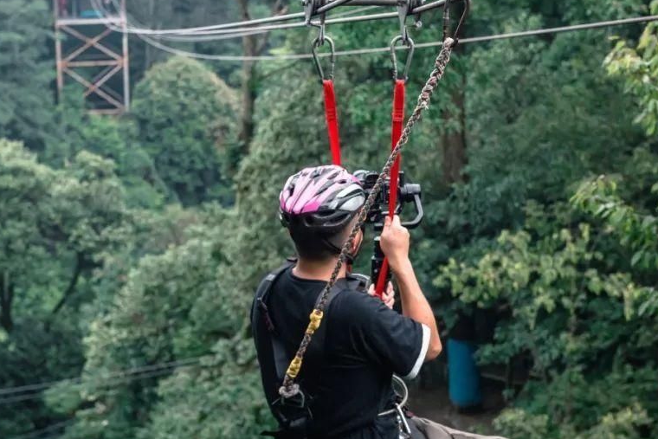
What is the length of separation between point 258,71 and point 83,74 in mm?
16677

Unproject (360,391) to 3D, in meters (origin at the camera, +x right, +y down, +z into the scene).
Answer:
(0.08, 0.43, 3.11)

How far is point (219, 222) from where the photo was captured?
1744 cm

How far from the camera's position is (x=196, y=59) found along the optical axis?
101ft

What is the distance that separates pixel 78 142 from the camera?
3060cm

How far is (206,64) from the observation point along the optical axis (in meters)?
32.2

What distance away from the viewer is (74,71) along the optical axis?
108 ft

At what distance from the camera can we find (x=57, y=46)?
106 feet

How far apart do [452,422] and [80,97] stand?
21.5m

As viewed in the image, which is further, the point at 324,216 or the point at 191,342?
the point at 191,342

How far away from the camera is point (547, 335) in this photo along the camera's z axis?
37.0 feet

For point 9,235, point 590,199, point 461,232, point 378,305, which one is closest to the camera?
point 378,305

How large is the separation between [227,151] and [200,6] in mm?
17843

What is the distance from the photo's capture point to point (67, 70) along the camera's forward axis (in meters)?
32.4

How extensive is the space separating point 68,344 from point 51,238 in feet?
7.05

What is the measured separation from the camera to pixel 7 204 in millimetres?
23375

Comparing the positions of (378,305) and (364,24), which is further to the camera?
(364,24)

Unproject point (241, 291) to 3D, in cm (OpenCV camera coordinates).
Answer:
(-97, 80, 1378)

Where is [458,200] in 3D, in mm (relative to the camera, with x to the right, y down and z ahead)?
(1324, -195, 12782)

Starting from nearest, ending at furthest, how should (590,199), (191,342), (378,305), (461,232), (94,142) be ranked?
(378,305), (590,199), (461,232), (191,342), (94,142)

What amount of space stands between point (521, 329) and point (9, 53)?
22084 millimetres

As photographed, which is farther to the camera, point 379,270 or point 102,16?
point 102,16

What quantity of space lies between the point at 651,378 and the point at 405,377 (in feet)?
25.9
